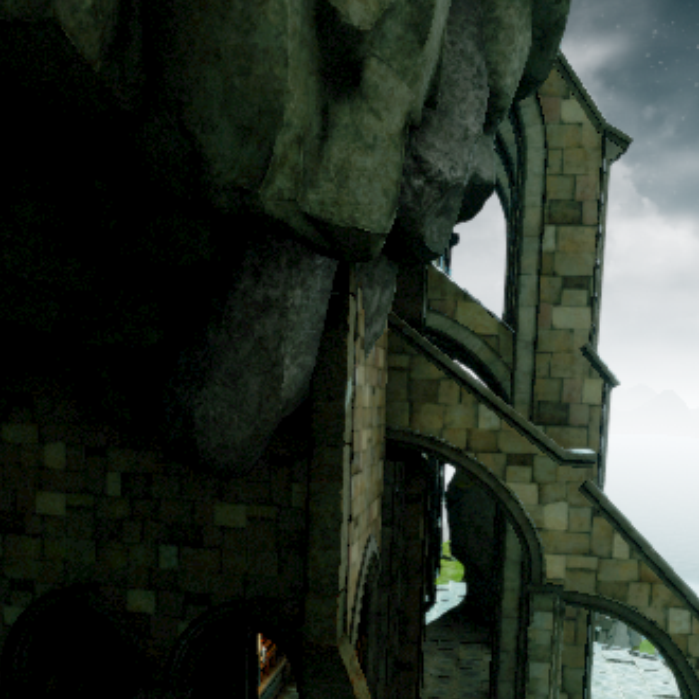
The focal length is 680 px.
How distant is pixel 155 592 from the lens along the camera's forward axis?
11.4 m

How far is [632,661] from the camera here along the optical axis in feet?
69.5

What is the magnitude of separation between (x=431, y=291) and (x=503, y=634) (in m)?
9.82

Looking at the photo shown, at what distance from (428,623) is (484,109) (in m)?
18.9

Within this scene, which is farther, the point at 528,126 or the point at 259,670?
the point at 528,126

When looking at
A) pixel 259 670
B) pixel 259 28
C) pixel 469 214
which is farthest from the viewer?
pixel 259 670

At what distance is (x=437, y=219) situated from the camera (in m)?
11.9

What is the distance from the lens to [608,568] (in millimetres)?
13579

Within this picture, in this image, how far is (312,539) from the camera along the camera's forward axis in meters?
10.8

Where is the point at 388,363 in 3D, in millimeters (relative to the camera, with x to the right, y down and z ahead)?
(902, 389, 14892)

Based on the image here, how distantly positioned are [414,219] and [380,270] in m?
1.10

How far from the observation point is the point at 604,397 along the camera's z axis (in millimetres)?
17840

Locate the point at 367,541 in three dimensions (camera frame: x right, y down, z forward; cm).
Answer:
(37, 377, 1279)

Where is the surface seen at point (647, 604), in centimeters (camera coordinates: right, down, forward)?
(638, 545, 1336)

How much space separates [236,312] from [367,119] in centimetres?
323

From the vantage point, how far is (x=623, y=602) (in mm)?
13440

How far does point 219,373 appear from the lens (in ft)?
34.0

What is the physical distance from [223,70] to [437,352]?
7191mm

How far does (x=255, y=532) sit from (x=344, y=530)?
1497 mm

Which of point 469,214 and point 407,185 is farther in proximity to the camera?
point 469,214

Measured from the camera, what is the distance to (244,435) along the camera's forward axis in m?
10.5

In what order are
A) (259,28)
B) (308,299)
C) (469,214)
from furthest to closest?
(469,214), (308,299), (259,28)

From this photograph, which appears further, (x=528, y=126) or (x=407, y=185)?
(x=528, y=126)
